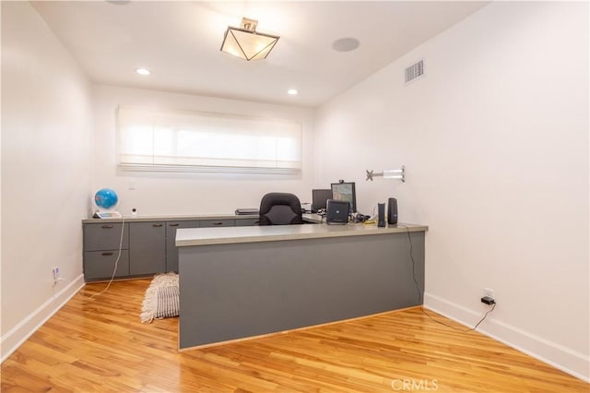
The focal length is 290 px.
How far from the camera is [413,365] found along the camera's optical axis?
186 cm

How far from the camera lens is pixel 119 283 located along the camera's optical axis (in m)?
3.60

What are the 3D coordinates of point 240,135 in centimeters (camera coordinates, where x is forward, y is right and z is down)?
(466, -90, -100)

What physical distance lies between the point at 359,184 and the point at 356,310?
1.82m

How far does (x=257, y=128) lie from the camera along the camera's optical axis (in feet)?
15.6

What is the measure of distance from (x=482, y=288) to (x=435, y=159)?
1.20 meters

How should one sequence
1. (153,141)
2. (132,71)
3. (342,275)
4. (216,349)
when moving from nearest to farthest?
(216,349) < (342,275) < (132,71) < (153,141)

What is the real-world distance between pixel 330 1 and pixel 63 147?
2898 millimetres

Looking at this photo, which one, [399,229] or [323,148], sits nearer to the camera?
[399,229]

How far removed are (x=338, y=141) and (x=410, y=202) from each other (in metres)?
1.75

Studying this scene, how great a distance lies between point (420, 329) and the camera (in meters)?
2.38

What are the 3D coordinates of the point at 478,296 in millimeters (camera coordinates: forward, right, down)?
(2375, 1528, 831)

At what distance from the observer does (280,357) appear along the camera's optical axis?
195 cm

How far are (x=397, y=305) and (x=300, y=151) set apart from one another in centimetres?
309

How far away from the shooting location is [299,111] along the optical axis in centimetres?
510

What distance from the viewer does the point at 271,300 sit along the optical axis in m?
2.26

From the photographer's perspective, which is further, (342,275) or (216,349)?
(342,275)

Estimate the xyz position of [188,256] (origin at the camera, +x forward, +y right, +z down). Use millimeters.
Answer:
(2002, -746, 416)

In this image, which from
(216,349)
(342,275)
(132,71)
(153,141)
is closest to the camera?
(216,349)

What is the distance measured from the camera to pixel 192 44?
113 inches

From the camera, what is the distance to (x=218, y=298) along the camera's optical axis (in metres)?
2.10

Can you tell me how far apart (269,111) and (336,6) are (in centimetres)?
271

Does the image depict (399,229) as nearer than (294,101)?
Yes
